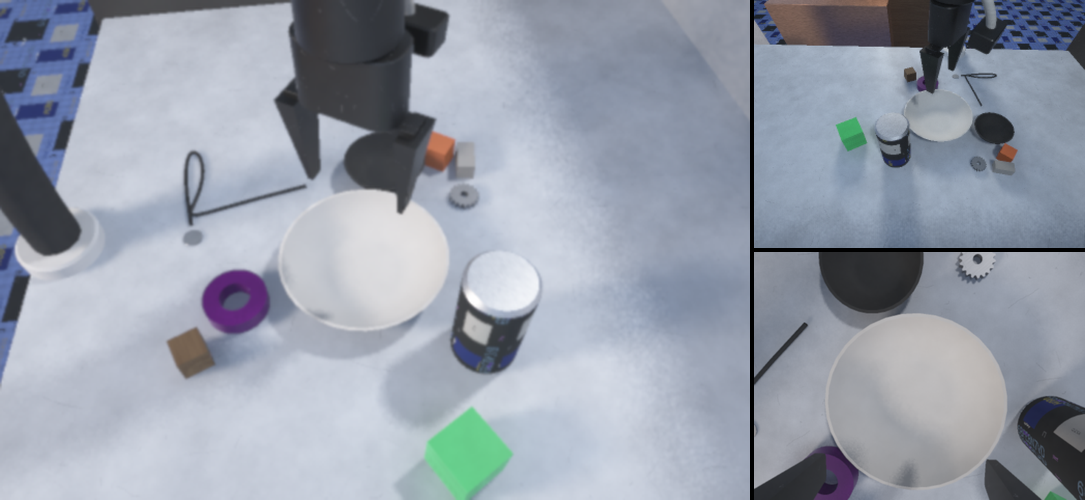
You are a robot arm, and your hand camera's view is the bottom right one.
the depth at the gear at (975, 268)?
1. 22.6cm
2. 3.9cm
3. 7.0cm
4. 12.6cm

1

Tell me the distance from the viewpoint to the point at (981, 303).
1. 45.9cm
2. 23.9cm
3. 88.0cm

2

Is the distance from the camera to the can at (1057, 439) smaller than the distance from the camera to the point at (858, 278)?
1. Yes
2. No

1

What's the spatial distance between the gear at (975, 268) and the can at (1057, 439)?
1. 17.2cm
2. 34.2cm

1

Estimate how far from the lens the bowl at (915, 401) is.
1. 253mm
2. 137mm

1

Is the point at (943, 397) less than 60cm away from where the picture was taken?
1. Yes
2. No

1

